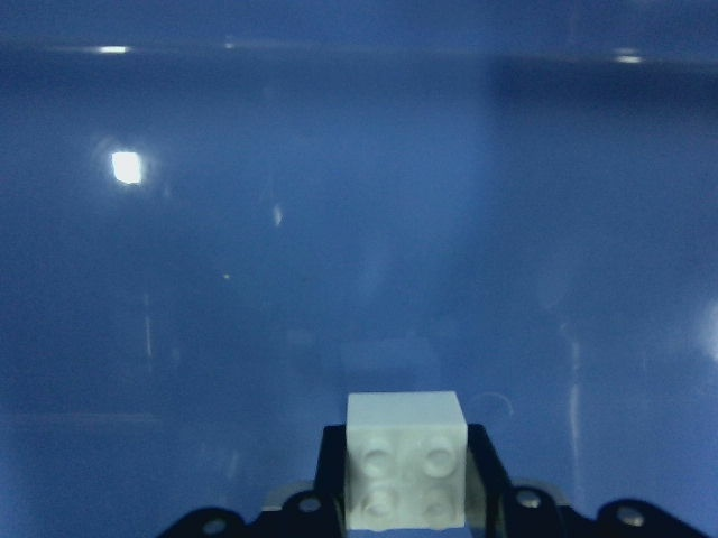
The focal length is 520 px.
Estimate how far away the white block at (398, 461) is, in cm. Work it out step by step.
True size: about 3.1 cm
Opposite edges: (348, 461), (465, 461)
Apparent size = 465 - 348 = 117 px
Distance from the camera = focal length * true size / apparent size = 520 * 3.1 / 117 = 13.8 cm
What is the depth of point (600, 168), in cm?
14.9
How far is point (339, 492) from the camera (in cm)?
12.1
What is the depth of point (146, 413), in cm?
16.1
